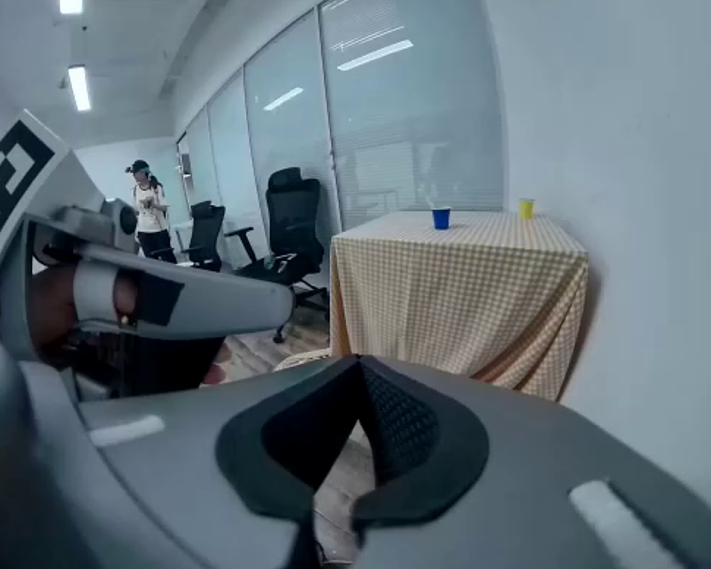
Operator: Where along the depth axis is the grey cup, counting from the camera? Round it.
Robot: I can't see the grey cup here.
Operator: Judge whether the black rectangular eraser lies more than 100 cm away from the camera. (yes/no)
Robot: I don't see any black rectangular eraser in this image.
Operator: Give a pixel on a blue cup, and its distance along the optical axis in cm.
Robot: <443, 217>, 70 cm
